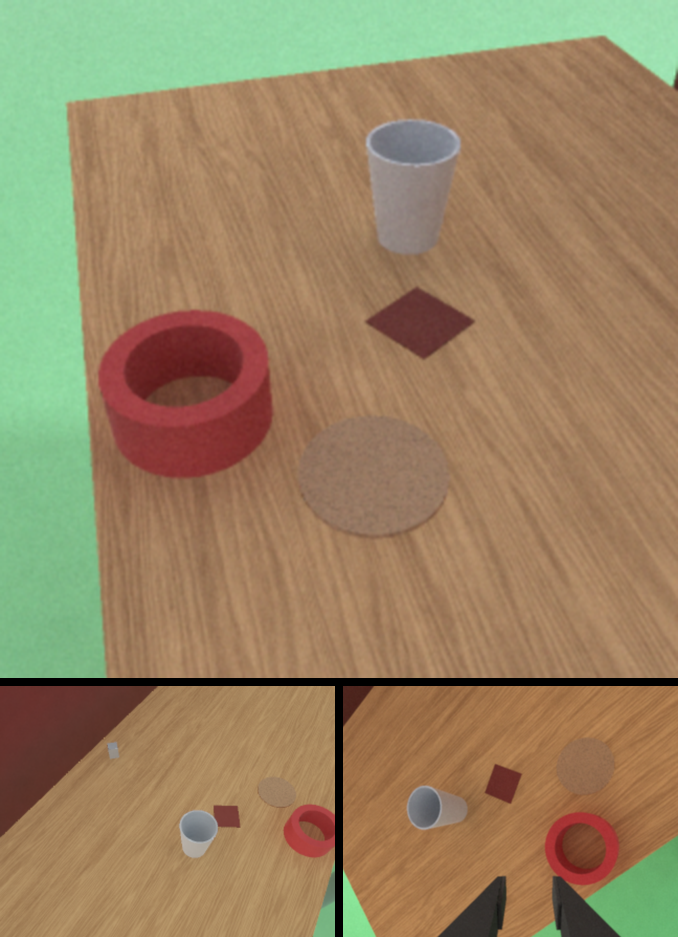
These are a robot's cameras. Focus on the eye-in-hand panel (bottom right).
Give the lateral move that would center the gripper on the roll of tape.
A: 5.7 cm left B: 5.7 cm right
B: 5.7 cm right
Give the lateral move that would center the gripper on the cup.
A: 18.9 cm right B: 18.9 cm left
B: 18.9 cm left
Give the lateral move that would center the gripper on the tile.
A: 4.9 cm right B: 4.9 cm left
B: 4.9 cm left
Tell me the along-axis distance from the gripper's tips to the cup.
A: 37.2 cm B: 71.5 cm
A: 37.2 cm
